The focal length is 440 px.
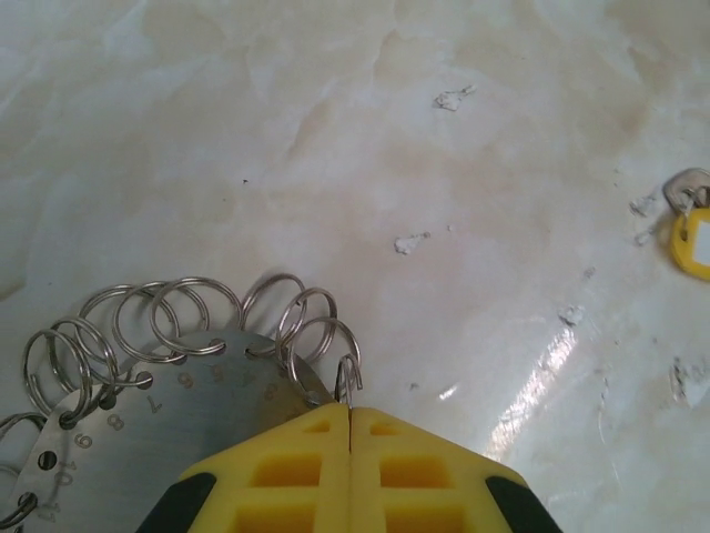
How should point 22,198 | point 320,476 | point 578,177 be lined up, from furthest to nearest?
point 578,177, point 22,198, point 320,476

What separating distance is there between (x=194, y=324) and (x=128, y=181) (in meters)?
0.05

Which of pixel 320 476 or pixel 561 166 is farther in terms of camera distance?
pixel 561 166

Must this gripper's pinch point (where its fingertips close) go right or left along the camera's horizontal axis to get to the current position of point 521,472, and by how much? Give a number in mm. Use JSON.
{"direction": "right", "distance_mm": 47}

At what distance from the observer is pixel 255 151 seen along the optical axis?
13.0 centimetres

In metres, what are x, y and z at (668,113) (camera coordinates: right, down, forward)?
(0.114, -0.055, 0.153)

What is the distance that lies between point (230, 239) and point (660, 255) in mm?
136

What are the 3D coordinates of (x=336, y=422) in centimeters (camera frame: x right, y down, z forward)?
(-0.2, 2.9, 8.3)

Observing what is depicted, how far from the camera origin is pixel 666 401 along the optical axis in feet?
0.42

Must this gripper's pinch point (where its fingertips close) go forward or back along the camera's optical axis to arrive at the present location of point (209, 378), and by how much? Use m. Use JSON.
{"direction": "forward", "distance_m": 0.018}

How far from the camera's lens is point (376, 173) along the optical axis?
134 millimetres

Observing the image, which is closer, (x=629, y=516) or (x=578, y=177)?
(x=629, y=516)

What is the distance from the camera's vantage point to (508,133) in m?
0.14

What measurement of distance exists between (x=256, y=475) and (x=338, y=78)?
11.8 centimetres

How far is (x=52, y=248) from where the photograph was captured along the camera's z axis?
11.7 cm

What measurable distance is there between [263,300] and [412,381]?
0.05 metres

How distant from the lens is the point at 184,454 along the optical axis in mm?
107

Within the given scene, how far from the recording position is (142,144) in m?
0.13

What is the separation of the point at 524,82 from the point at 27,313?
0.17 metres

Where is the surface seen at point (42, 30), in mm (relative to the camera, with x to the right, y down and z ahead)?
(-92, -72, 130)

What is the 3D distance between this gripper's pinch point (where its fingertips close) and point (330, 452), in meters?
0.02

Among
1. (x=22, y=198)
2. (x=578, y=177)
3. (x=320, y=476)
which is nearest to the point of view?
(x=320, y=476)

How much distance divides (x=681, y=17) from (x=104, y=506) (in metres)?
0.25

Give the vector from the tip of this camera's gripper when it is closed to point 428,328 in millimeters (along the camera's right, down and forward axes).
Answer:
(22, -18, 31)

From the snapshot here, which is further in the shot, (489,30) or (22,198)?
(489,30)

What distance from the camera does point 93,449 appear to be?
0.348 feet

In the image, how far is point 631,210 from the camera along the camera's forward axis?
14.2 centimetres
